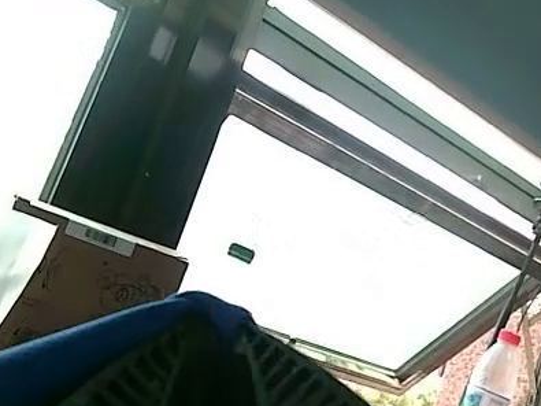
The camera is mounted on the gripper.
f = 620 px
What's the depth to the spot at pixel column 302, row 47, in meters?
About 0.904 meters.
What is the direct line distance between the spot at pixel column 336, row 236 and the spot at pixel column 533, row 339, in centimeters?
Looks like 48.6 centimeters.
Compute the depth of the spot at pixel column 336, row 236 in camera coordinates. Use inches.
Roughly 44.2 inches from the viewpoint.
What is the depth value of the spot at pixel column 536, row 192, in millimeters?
About 1225 millimeters.
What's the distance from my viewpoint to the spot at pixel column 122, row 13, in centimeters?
Looks like 72.7 centimeters.
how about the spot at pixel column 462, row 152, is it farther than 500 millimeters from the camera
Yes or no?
Yes
